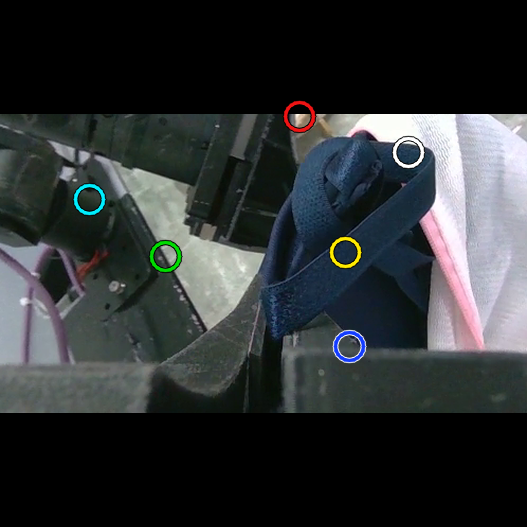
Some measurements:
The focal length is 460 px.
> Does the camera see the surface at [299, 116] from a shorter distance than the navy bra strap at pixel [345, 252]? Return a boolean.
False
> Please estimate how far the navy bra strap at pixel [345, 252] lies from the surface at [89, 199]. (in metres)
0.398 metres
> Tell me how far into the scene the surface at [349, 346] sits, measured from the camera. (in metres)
0.087 metres
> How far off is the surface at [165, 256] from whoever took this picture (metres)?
0.438 metres
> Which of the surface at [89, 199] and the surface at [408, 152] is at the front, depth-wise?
The surface at [408, 152]
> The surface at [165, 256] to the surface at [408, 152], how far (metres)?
0.348 metres
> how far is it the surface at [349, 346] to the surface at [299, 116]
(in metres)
0.312 metres
